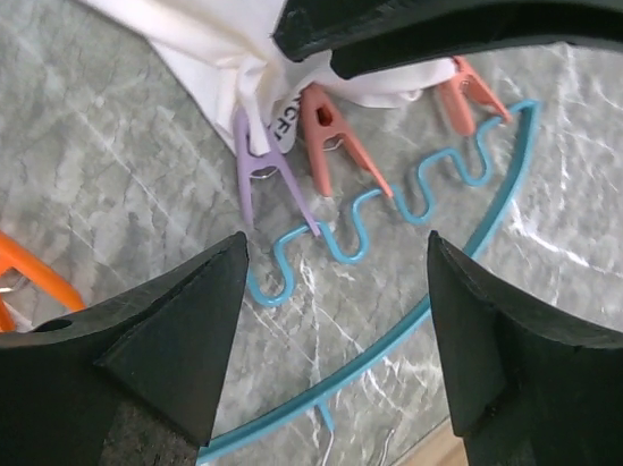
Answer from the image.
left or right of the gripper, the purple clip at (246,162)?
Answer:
left
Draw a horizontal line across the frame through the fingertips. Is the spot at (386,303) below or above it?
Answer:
below
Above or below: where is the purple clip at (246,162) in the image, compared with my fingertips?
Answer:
above
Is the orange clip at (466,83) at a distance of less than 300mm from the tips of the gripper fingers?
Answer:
yes
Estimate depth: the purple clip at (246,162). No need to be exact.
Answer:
209mm
